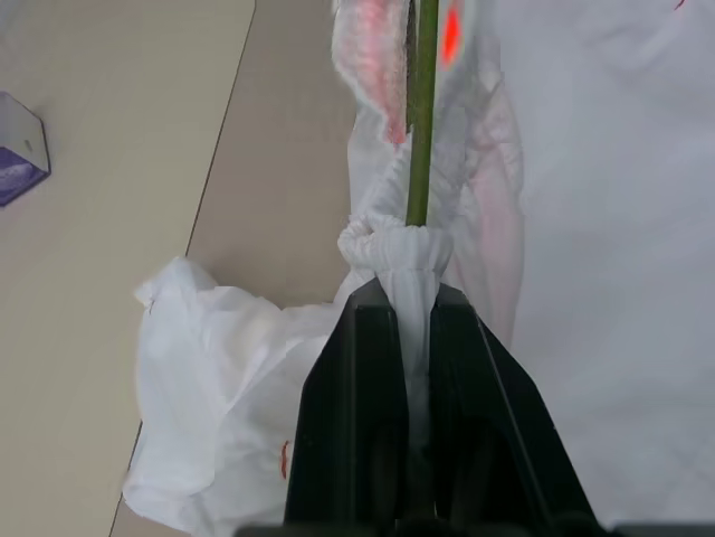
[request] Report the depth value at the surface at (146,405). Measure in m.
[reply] 0.221 m.
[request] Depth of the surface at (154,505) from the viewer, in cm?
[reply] 20.8 cm.
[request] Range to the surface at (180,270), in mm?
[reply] 243 mm.
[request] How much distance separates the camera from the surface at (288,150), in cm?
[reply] 31.3 cm.
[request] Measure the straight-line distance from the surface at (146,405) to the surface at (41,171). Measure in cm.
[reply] 28.7 cm.
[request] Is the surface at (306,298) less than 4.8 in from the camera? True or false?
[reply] False.
